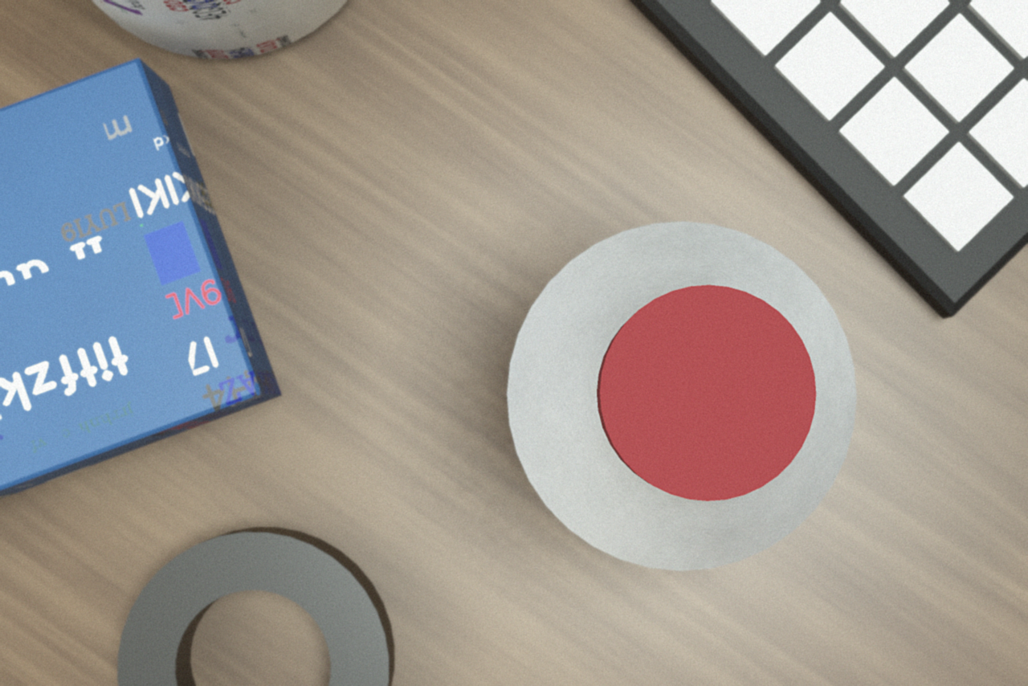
| 3D distance between the bottle at pixel (682, 396) and the spot at (181, 104) | 191mm |
| distance from the spot at (322, 488) to the spot at (857, 456) | 115mm |
| farthest of the bottle at pixel (682, 396) and the spot at (953, 325) | The spot at (953, 325) |
| the spot at (181, 104) camera depth | 429mm |
| straight-line distance the spot at (953, 325) to the spot at (115, 177) | 179mm |
| the spot at (857, 456) observed depth | 426mm |
| sensor-to-spot at (116, 348) distance | 392mm |
